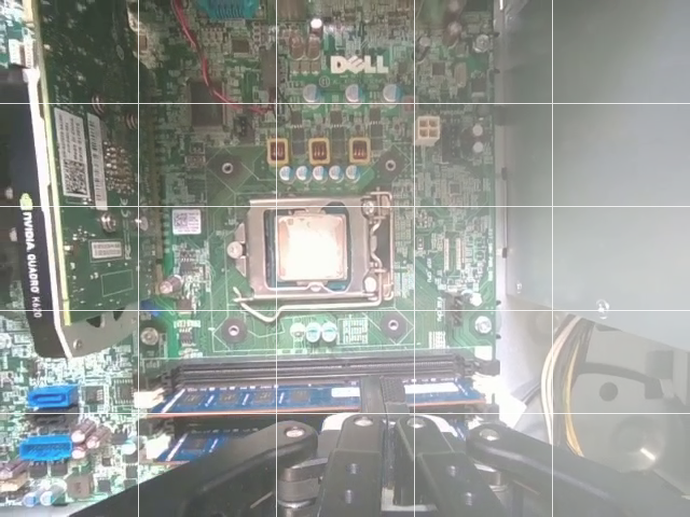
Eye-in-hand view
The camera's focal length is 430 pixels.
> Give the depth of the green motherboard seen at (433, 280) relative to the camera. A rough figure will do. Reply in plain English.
20 cm, roughly.
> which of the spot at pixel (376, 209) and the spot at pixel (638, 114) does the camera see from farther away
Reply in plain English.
The spot at pixel (376, 209) is further away.
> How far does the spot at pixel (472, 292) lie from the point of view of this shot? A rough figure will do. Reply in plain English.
The camera is 20 cm from the spot at pixel (472, 292).
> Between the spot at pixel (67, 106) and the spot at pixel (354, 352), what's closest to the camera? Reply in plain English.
Looks like the spot at pixel (67, 106).
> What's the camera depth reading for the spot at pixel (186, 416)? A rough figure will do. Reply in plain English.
The camera is 17 cm from the spot at pixel (186, 416).
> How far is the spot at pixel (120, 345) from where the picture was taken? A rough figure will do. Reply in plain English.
It's 20 cm away.
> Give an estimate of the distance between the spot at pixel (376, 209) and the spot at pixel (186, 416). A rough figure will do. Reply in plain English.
Estimated: 12 cm.
